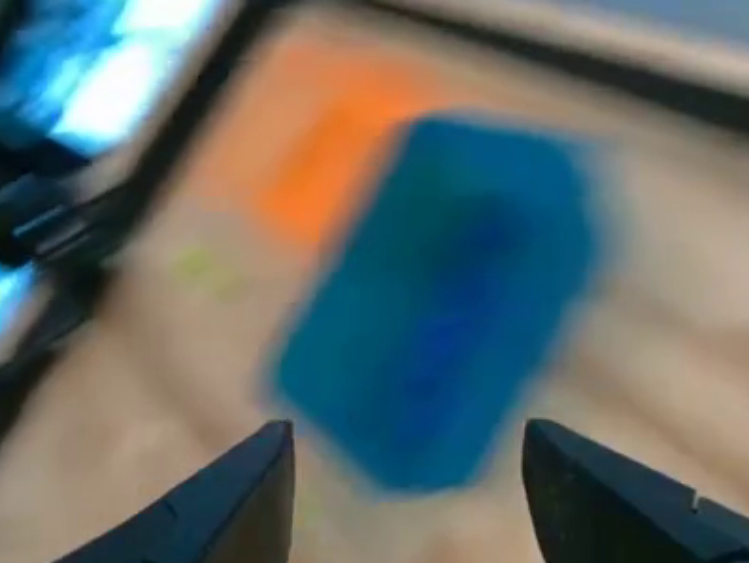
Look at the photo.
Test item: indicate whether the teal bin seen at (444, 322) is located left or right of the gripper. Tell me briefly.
Going by the photo, right.
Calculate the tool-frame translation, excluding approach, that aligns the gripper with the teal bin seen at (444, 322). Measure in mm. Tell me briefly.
It's 38mm right and 61mm down in the gripper's frame.
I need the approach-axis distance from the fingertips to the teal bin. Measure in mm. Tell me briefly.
Looks like 243mm.
